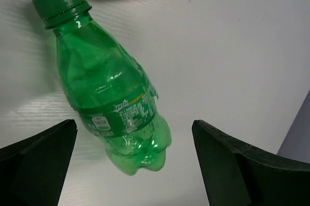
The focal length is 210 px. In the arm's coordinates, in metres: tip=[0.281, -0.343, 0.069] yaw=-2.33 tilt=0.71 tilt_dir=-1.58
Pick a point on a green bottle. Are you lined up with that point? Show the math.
Green bottle: at (108, 92)
Spot straight below the gripper: (133, 123)
Offset right in the image ≈ -0.016 m
Offset up in the image ≈ 0.026 m
Image right, in the arm's axes = (cos(yaw), sin(yaw)) = (cos(-2.33), sin(-2.33)) = (-0.688, -0.725)
Image up, in the arm's axes = (-sin(yaw), cos(yaw)) = (0.725, -0.688)
Move = offset right · image right + offset up · image up = -0.016 · (-0.688, -0.725) + 0.026 · (0.725, -0.688) = (0.030, -0.006) m
New position = tip + move = (0.281, -0.343) + (0.030, -0.006) = (0.311, -0.349) m
Length of the move = √(0.030² + (-0.006)²) = 0.031 m
Lined up (within 0.02 m)? 0.031 ≥ 0.02, so no
